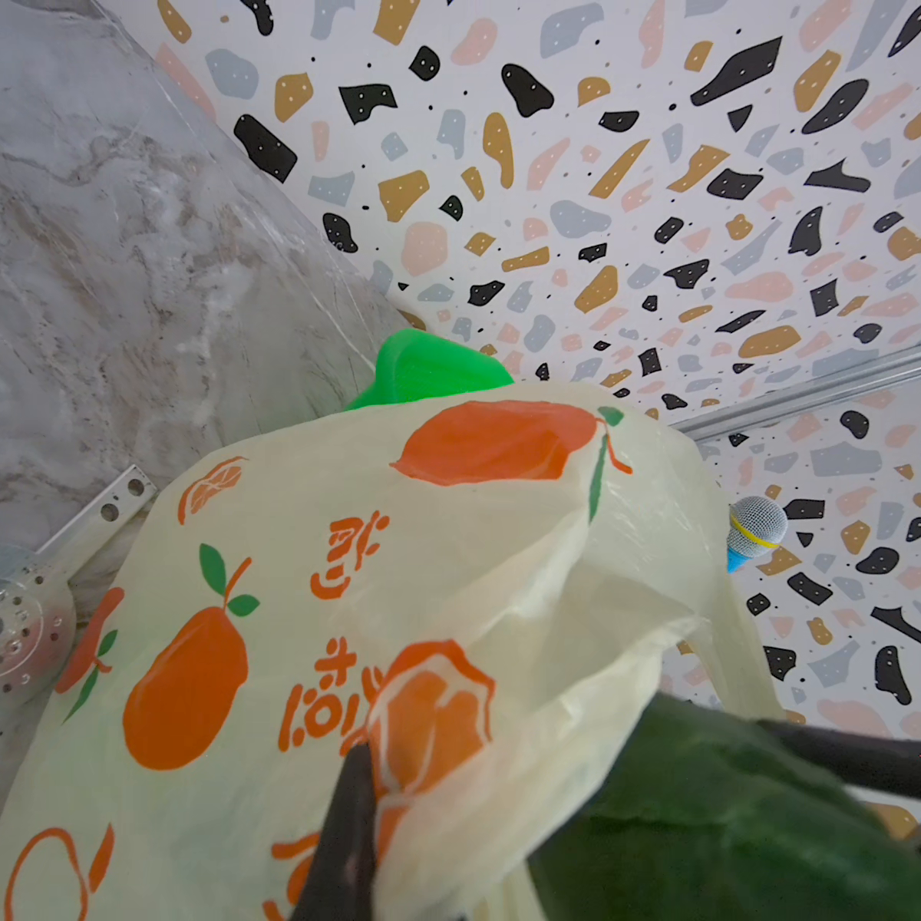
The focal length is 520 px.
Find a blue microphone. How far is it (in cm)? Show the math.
Pixel: (758, 519)
Endpoints: (757, 496), (757, 556)
Span in the image = 556 - 496 = 60 px
Physical span ~ 5.4 cm
Distance from the camera = focal length * physical span / span in the image = 520 * 5.4 / 60 = 46.8 cm
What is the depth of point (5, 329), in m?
0.254
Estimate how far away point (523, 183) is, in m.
0.483
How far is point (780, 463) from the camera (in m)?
0.733
